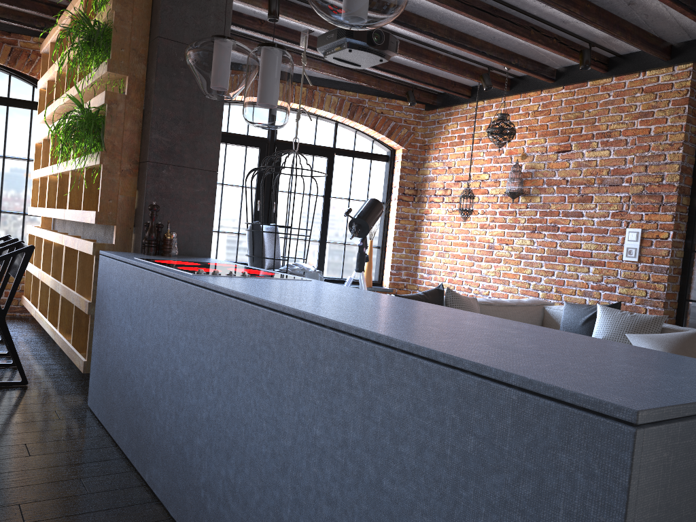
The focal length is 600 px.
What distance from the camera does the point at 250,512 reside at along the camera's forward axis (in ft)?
5.24

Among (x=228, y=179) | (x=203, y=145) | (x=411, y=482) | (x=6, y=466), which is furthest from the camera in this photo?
(x=228, y=179)

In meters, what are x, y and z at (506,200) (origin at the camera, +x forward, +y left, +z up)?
(5.84, -1.53, 0.62)

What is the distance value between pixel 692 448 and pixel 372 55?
3.29 metres

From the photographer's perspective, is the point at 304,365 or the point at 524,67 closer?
the point at 304,365

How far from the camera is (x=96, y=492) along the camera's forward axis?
2235 mm

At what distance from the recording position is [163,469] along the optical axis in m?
2.17

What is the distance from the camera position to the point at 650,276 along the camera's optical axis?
15.2 feet

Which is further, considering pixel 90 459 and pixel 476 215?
pixel 476 215

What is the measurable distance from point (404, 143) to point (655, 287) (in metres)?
3.18

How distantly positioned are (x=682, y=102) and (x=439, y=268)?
2.83 meters

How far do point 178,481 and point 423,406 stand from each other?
1298 millimetres

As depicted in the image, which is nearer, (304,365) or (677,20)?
(304,365)

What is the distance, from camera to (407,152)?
6.85 meters

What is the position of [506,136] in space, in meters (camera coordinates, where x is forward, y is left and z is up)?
(5.88, -1.55, 1.25)

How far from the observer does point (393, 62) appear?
18.5ft

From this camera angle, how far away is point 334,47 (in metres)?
3.75

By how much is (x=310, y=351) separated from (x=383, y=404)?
288 millimetres

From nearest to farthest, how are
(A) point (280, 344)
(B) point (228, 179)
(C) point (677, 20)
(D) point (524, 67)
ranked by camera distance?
(A) point (280, 344) < (C) point (677, 20) < (D) point (524, 67) < (B) point (228, 179)

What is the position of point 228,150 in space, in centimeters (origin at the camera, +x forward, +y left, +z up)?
(4315, 859, 819)

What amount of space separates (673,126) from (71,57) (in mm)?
4463

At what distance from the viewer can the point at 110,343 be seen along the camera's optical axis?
2888 millimetres

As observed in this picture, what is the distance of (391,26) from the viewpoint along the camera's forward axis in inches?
187
